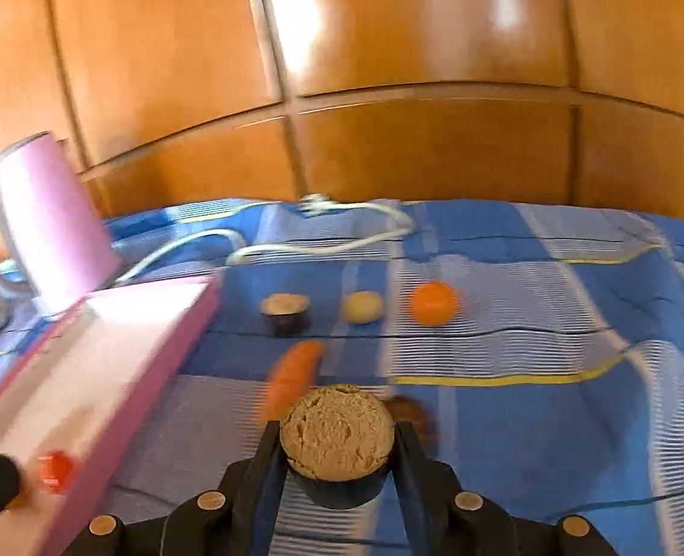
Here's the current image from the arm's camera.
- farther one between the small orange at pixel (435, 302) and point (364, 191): point (364, 191)
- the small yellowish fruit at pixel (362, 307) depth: 11.0 inches
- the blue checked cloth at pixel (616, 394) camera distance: 6.9 inches
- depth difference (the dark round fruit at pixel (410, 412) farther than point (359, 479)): 3.4 inches
